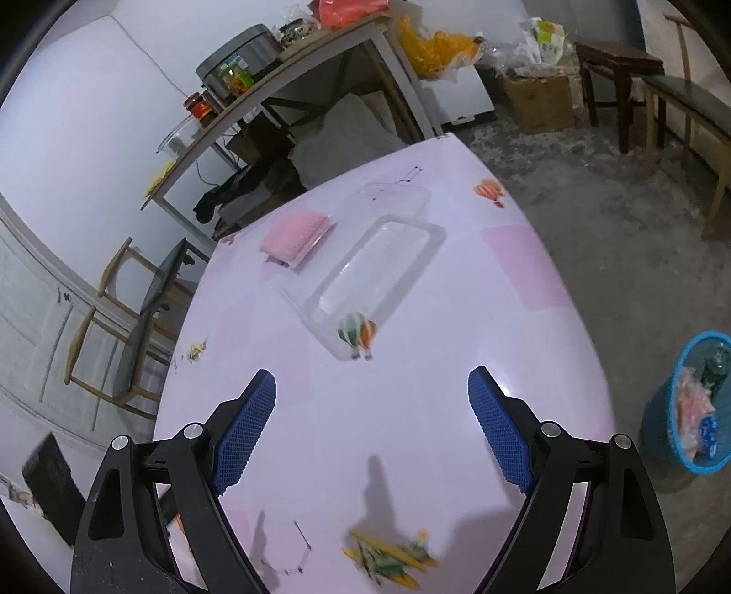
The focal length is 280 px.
Which is further into the scene, the cardboard box at [539, 98] or the pink packet at [294, 235]?

the cardboard box

Which is further into the scene, the spot at [379, 183] or the pink table at [434, 392]?

the spot at [379, 183]

Which is further into the scene, the spot at [422, 81] or the spot at [186, 105]?

the spot at [422, 81]

Which is further into the scene, the spot at [294, 369] or the spot at [133, 311]?

the spot at [133, 311]

Which is further into the scene, the spot at [500, 248] or the spot at [594, 234]?

the spot at [594, 234]

